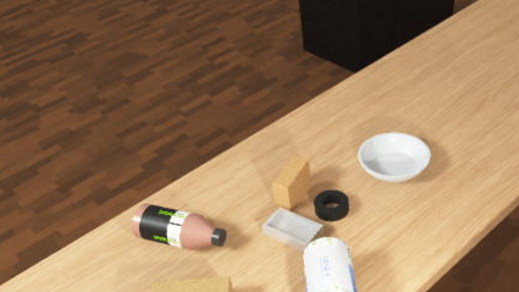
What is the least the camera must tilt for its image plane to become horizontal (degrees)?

53 degrees.

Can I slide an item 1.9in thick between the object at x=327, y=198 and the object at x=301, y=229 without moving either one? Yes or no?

No.

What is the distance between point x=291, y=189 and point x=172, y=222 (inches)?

8.4in.

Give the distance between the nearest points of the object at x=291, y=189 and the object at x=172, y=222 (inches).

4.5in.

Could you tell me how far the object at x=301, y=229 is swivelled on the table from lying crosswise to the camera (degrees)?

37 degrees.

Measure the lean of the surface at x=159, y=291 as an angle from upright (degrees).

90 degrees.

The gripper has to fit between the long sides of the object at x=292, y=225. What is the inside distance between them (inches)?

1.6in.

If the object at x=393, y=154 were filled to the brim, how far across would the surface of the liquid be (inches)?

5.0in.

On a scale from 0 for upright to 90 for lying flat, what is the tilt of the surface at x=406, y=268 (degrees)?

90 degrees.

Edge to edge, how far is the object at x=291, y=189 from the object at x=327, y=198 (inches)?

1.3in.

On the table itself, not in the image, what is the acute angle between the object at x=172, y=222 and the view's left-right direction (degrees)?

23 degrees.

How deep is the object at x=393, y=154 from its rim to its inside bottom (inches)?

1.1in.

